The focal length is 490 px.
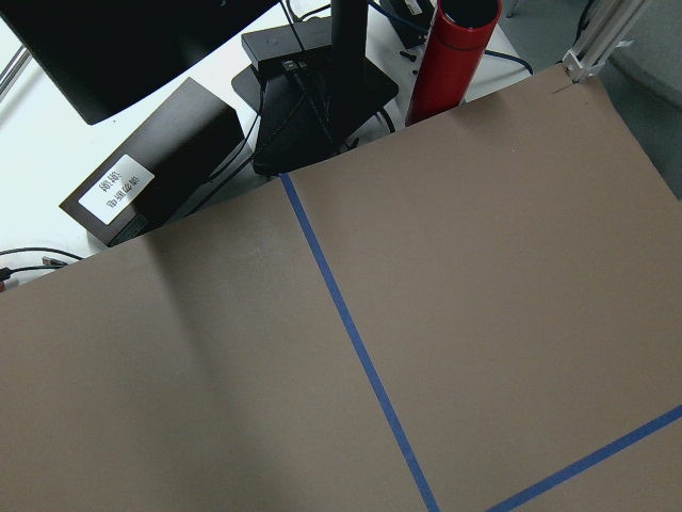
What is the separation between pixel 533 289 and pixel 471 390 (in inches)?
5.03

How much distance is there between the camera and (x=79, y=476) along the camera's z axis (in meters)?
0.467

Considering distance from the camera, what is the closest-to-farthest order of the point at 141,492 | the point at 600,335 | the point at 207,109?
the point at 141,492
the point at 600,335
the point at 207,109

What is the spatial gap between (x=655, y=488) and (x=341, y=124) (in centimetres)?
51.3

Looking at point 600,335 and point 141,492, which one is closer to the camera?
point 141,492

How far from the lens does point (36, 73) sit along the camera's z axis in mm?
701

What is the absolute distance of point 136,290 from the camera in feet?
1.696

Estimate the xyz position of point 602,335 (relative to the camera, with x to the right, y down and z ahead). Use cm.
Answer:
(27.3, 8.5, 51.3)

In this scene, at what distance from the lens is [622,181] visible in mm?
562

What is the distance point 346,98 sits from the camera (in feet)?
1.911

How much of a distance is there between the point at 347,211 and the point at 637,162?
343 millimetres

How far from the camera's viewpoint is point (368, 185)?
0.554 metres

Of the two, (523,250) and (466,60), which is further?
(523,250)

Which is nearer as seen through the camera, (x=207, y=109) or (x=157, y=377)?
(x=157, y=377)

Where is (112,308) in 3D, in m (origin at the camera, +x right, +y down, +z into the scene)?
(-0.238, 0.057, 0.511)

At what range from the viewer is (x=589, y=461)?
480 mm

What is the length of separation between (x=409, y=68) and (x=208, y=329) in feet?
1.393

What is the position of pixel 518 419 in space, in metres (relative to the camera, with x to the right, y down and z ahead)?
(0.176, 0.165, 0.489)

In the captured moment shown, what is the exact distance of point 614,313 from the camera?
520mm

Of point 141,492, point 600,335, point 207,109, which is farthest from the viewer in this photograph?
point 207,109

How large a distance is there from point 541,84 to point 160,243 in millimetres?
483

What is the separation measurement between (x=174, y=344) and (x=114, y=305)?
0.076 meters

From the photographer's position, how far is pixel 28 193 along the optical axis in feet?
2.132
